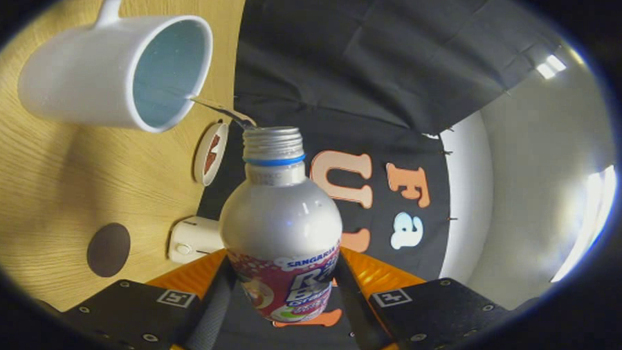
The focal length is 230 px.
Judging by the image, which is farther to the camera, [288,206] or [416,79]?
[416,79]

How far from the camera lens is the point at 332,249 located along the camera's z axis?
10.8 centimetres

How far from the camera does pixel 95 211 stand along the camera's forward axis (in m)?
0.142

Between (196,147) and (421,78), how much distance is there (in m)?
0.880

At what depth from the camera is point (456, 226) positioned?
141.9cm

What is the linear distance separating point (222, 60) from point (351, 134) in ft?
2.532

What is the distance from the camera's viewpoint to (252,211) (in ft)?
0.315

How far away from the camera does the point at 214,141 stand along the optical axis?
55.1cm

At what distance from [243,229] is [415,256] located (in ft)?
3.777

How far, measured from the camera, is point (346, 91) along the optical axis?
2.937 ft

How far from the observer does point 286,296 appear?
10.7cm

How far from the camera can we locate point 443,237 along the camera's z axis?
1.082 m

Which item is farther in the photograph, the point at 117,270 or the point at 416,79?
the point at 416,79

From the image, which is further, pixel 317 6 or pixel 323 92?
pixel 323 92

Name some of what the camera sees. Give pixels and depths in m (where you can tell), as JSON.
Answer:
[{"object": "printed wrap label", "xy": [287, 288], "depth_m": 0.104}, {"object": "silver metal bottle", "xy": [280, 222], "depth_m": 0.094}, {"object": "small square coded marker", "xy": [176, 298], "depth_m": 0.066}, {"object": "round white coaster", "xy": [211, 153]}]

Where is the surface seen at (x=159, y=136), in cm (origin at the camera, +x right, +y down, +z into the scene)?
(-20.6, -6.1, 25.7)

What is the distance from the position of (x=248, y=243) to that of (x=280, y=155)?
0.047 metres

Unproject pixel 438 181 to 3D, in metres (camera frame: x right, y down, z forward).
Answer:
(0.745, 0.050, 1.172)
